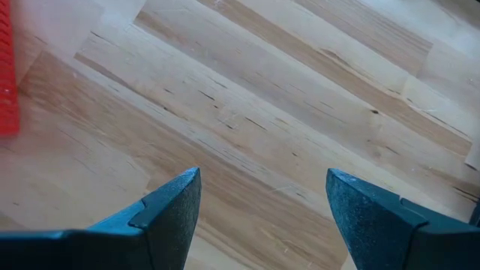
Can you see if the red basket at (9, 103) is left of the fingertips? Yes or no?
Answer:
yes
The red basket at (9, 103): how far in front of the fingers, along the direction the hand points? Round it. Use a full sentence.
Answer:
The axial distance from the jaws to the red basket at (9, 103) is 7 centimetres.
